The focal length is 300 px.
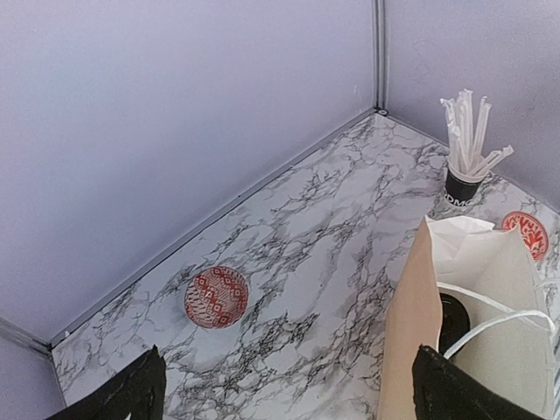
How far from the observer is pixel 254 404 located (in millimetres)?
406

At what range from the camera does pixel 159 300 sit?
556mm

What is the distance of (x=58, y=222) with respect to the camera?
0.442 m

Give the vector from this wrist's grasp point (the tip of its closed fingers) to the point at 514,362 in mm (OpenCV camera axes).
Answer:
(226, 92, 114)

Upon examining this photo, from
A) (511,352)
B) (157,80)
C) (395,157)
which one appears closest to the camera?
(511,352)

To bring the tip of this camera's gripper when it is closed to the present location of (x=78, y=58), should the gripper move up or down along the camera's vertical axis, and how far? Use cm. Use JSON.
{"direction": "up", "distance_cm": 29.8}

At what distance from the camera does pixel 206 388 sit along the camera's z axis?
1.419ft

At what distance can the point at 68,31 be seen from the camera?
300 millimetres

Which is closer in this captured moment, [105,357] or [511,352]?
[511,352]

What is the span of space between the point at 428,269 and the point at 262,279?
36.5 cm

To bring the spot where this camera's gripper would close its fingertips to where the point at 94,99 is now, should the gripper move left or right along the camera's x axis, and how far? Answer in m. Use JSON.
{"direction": "left", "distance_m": 0.314}

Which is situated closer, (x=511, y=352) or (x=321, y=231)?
(x=511, y=352)

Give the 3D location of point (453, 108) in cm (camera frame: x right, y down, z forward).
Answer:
(30.9, -19.8, 45.9)

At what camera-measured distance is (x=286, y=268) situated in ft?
1.837

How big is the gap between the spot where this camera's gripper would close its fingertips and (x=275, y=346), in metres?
0.408

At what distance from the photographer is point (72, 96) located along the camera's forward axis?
1.183 ft

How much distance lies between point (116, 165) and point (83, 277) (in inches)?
10.53

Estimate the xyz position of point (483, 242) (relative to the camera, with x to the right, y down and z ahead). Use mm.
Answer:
(209, 28, 263)

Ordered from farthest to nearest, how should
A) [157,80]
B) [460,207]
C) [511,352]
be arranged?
[460,207], [157,80], [511,352]

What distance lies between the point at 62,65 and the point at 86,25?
0.231 feet

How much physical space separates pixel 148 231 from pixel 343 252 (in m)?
0.413

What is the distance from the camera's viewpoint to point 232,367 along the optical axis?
45.1cm

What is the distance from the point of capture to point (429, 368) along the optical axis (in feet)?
0.262

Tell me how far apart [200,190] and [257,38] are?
345mm

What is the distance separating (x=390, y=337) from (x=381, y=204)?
12.29 inches

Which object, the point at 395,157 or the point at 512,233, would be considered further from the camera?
the point at 395,157

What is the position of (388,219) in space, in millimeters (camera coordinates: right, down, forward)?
(213, 6, 589)
